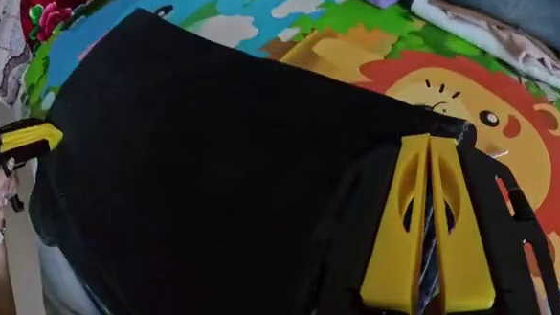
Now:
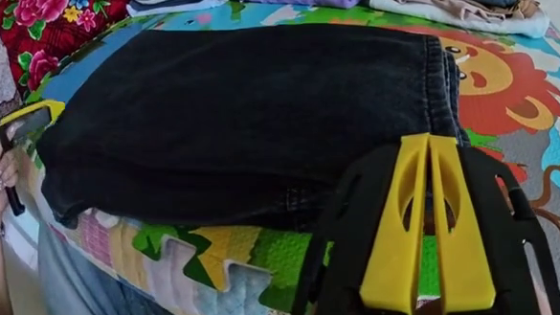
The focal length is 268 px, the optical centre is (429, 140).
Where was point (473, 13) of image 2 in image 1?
[535, 60]
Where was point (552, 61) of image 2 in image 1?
out of view
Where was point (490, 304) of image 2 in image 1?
on the gripper
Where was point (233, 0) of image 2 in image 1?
out of view
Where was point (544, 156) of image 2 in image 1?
out of view
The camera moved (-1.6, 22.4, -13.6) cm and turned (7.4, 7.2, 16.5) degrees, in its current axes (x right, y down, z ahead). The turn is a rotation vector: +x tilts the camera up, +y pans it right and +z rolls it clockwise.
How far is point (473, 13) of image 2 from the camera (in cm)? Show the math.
In image 1: (535, 60)
Lens distortion: too large to triangulate
Estimated depth ~ 76.2 cm
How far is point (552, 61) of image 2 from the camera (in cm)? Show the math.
In image 1: out of view, so can't triangulate
Estimated depth ~ 69.8 cm
